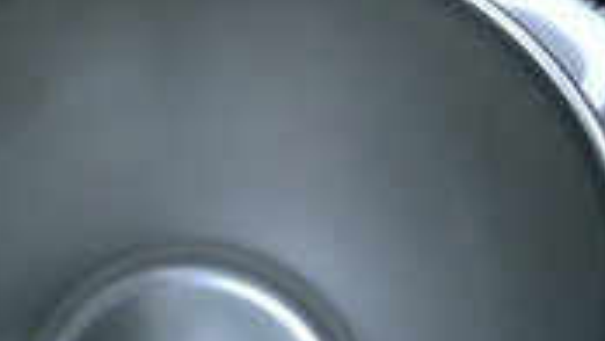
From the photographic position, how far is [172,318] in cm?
11.7

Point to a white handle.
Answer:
(578, 46)

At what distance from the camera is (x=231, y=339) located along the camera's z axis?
11.7 cm

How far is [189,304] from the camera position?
119 millimetres

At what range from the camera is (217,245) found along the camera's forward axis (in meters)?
0.121

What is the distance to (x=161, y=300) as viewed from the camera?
118mm

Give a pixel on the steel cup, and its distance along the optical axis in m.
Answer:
(234,290), 0.121 m

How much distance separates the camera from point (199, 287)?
0.396 ft
